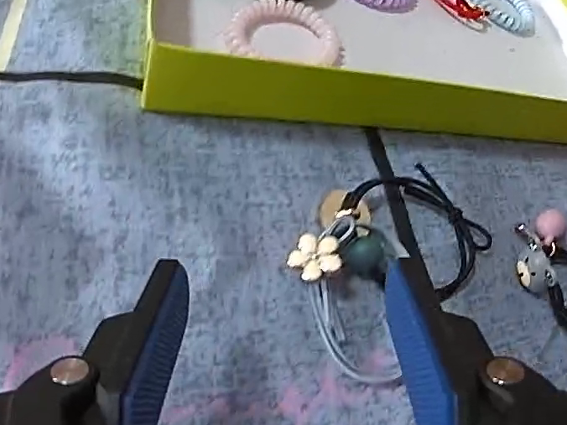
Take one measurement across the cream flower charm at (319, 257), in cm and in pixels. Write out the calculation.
Actual size ≈ 1.6 cm
Edges: (288, 257), (340, 257)
Size in pixels = 340 - 288 = 52 px
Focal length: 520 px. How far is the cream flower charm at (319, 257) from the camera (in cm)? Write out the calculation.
Depth = focal length * actual size / size in pixels = 520 * 1.6 / 52 = 16.0 cm
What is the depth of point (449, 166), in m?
0.214
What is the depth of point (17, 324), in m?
0.128
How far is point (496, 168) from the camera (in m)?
0.223
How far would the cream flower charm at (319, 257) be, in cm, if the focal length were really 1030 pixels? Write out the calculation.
Depth = focal length * actual size / size in pixels = 1030 * 1.6 / 52 = 31.7 cm
